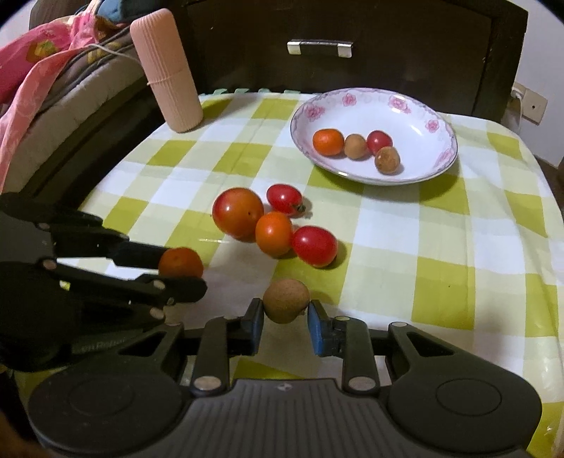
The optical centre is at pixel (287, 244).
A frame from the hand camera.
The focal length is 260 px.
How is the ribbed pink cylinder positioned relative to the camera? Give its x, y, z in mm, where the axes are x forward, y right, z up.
[261, -140, 221]
